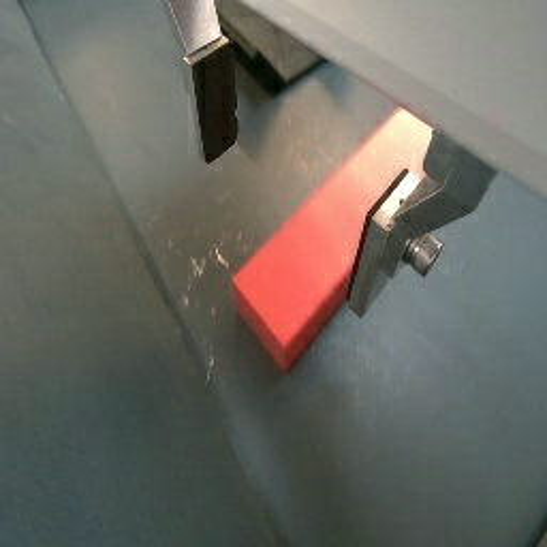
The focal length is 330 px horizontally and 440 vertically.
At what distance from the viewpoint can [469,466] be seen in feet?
0.502

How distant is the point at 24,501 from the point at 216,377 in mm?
92

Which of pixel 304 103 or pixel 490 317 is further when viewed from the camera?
pixel 304 103

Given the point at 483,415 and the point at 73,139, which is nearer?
the point at 483,415

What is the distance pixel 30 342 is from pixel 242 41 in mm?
201

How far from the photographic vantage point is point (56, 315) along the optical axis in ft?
0.458

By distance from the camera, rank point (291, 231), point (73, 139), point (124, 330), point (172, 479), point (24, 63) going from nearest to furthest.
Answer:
point (172, 479) → point (124, 330) → point (291, 231) → point (73, 139) → point (24, 63)

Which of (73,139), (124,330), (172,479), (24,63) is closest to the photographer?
(172,479)

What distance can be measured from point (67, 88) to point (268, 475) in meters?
0.290

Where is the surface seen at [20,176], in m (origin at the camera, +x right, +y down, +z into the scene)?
(-0.133, -0.039, 0.178)

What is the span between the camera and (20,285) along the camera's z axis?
0.138 m

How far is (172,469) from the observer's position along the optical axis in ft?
0.423

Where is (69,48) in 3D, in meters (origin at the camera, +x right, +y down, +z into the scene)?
(-0.186, -0.159, 0.311)

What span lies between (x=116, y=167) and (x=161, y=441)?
17.0 cm

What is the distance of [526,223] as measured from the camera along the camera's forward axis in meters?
0.206

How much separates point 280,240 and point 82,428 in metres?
0.110

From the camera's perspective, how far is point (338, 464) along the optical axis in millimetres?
156

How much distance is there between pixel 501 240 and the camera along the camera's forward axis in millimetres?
202

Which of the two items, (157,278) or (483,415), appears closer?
(483,415)

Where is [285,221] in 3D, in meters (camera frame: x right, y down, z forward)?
(0.012, -0.025, 0.216)

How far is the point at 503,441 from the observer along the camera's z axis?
0.157 metres

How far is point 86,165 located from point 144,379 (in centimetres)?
13.4

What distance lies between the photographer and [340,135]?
0.246 metres
